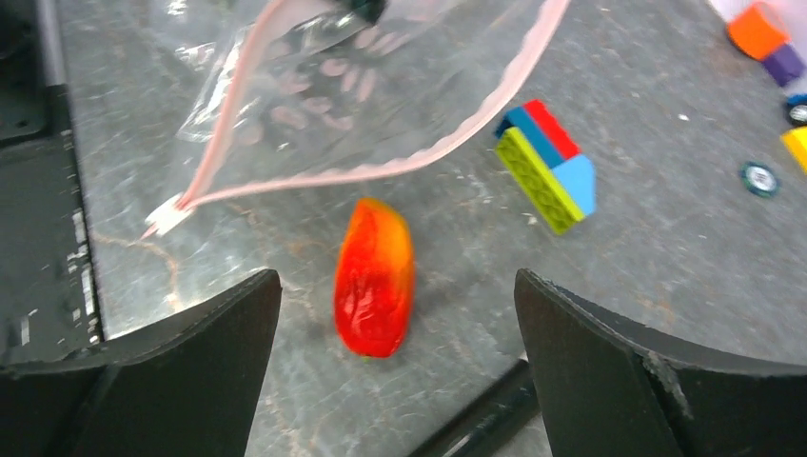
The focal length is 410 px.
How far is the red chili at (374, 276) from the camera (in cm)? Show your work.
True size: about 10.6 cm
Endpoints: (364, 355), (385, 204)
Size in pixels = sqrt((385 - 364)^2 + (355 - 204)^2) = 152 px
Depth = focal length * true size / size in pixels = 410 * 10.6 / 152 = 28.6 cm
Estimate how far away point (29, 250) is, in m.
0.28
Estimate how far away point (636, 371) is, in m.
0.07
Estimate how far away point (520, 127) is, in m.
0.35
